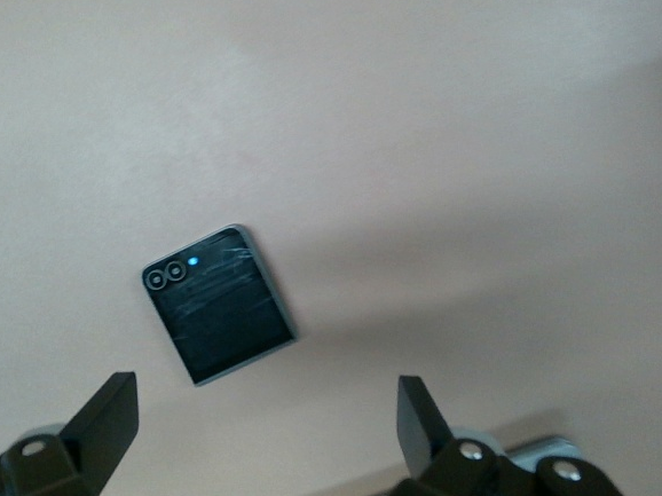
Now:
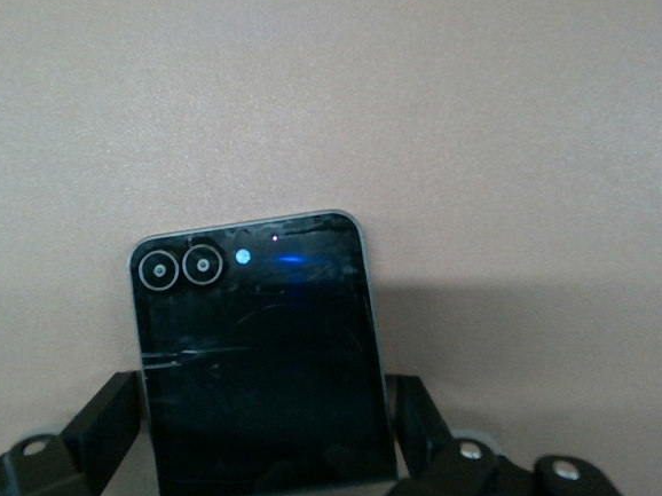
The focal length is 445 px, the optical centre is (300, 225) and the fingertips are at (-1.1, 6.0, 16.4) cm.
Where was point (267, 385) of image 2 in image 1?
[225, 319]
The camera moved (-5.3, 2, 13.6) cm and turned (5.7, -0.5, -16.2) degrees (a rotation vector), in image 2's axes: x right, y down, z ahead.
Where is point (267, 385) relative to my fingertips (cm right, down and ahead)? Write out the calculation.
In image 1: (225, 319)
Lens distortion: small
Corrected for the turn = (225, 319) rotated by (-5.7, 0.5, 16.2) degrees = (197, 341)
Parallax in x = 197 - 267 = -70 px
Pixels from centre = 197 - 300 = -103 px
Depth = (focal length × move right - pixels from centre × move ahead) / parallax = (445 × (-5.3) - (-103) × 13.6) / (-70) = (-2358.5 - (-1400.8)) / (-70) = -957.7 / (-70) = 13.7 cm
Right of the camera = (x - centre x) × depth / focal length = (267 - 300) × 13.7 / 445 = -1.0 cm
Down from the camera = (y - centre y) × depth / focal length = (385 - 225) × 13.7 / 445 = 4.9 cm
From the fingertips = (right, down, depth) - fingertips = (-1.0, 4.9, 13.7) - (-1.1, 6.0, 16.4) = (0.1, -1.1, -2.7) cm
Would the fingertips close on that exact spot? maybe
